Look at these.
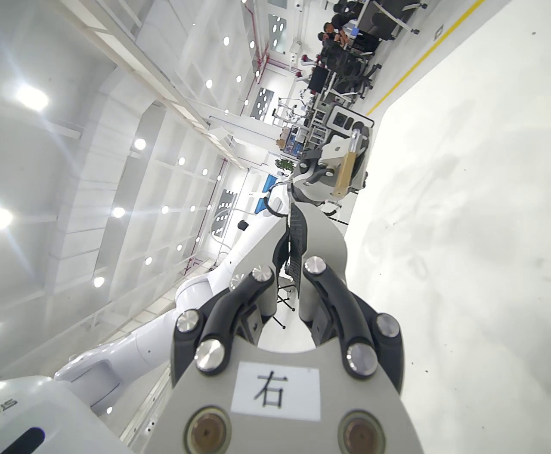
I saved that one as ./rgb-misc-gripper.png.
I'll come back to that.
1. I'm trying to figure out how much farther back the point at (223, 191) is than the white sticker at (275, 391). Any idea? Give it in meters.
approximately 6.21 m
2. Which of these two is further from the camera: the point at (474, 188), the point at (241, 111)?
the point at (241, 111)
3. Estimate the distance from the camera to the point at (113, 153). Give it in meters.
approximately 3.12 m
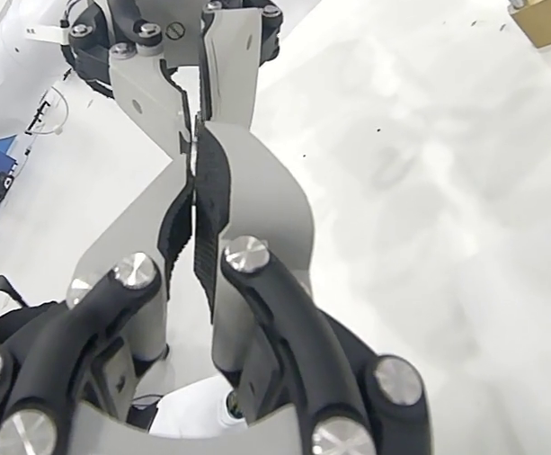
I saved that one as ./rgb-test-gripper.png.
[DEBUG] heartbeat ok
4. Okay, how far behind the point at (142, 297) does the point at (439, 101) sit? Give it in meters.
approximately 0.22 m
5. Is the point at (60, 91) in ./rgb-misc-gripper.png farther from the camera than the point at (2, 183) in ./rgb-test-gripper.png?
no
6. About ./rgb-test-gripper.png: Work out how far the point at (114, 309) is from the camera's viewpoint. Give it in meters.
approximately 0.08 m
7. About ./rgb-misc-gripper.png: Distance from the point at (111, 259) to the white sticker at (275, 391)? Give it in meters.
approximately 4.85 m
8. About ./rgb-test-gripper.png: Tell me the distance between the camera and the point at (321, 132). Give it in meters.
approximately 0.38 m
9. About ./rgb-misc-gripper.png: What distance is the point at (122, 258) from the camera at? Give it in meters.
approximately 3.98 m
